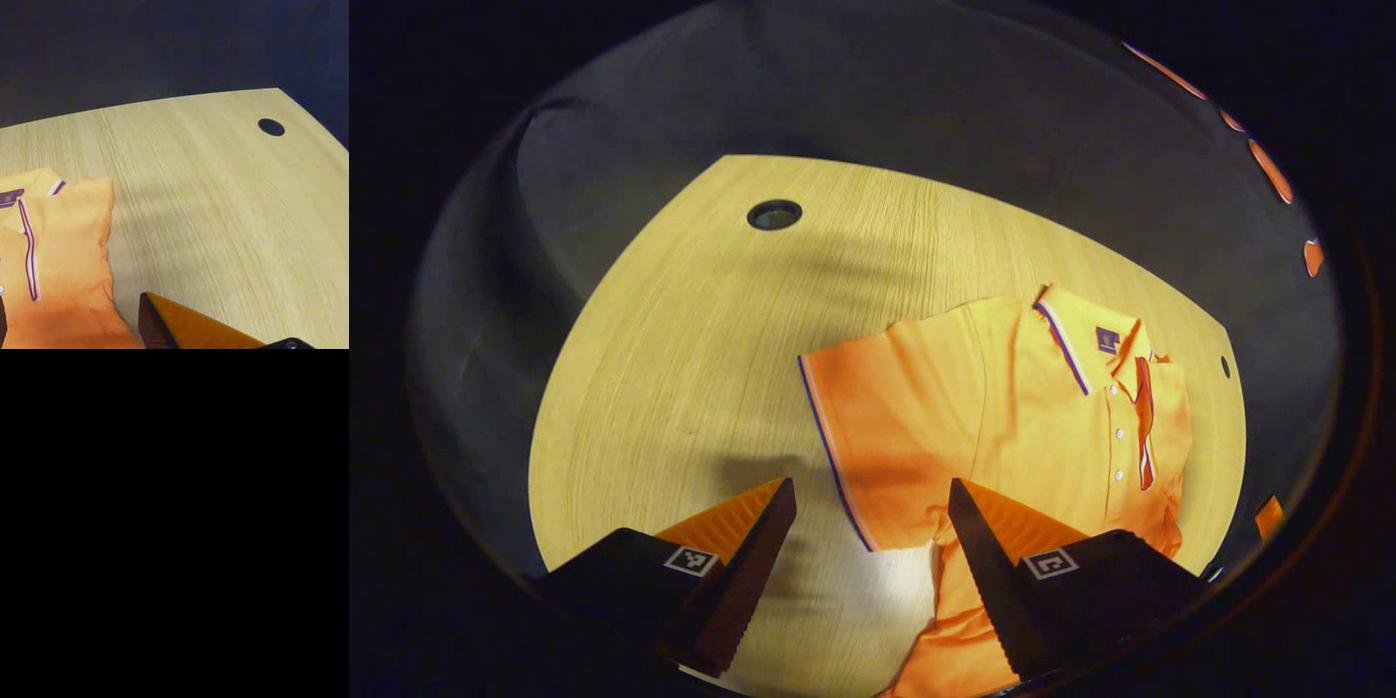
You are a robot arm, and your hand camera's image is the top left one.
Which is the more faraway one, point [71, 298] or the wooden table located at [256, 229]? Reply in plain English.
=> Comparing how far point [71, 298] and the wooden table located at [256, 229] are from the camera, the farther is the wooden table located at [256, 229].
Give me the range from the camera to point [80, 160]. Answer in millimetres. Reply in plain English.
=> The camera sees point [80, 160] at a depth of 422 mm.
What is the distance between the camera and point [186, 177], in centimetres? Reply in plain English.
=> Point [186, 177] appears at a camera distance of 41 cm.
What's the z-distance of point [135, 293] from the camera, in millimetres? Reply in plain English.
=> The distance between the lens and point [135, 293] is 275 mm.
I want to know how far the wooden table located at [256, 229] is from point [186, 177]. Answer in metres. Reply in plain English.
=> In the real scene, the wooden table located at [256, 229] and point [186, 177] are separated by 0.13 m, point to point.
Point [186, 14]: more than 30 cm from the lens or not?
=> yes
